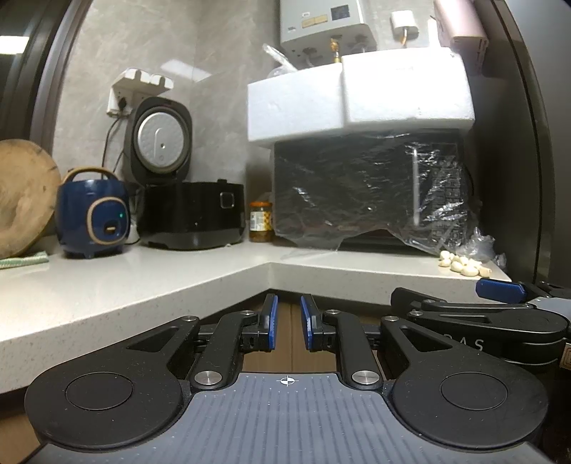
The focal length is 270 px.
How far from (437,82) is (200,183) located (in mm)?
572

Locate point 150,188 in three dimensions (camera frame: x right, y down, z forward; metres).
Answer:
(-0.366, -0.129, 0.644)

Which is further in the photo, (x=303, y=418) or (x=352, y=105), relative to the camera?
(x=352, y=105)

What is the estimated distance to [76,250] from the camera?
479 mm

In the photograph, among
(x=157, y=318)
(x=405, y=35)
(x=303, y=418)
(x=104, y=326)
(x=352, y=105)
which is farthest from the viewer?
(x=405, y=35)

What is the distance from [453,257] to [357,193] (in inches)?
9.39

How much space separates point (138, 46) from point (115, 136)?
0.390 m

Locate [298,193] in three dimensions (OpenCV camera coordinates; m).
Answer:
(0.027, -0.099, 0.623)

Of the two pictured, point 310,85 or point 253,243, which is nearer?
point 310,85

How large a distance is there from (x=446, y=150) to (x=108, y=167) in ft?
3.053

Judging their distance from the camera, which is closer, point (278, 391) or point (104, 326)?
point (278, 391)

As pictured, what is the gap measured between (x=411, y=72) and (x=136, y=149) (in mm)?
774

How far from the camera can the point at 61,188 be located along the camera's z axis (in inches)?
17.96

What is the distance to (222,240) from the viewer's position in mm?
675

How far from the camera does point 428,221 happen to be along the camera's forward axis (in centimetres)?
47.9

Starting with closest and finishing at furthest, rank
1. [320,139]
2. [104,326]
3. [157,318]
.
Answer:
[104,326]
[157,318]
[320,139]

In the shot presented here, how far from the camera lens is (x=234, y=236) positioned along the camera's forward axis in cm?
71.2

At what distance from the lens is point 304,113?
1.845 feet

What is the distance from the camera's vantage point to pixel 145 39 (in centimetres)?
71.7

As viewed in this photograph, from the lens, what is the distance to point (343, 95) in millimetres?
508

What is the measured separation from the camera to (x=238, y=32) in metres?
0.829

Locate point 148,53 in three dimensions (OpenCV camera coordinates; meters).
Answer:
(-0.534, -0.709, 0.750)

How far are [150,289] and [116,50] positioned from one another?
909mm
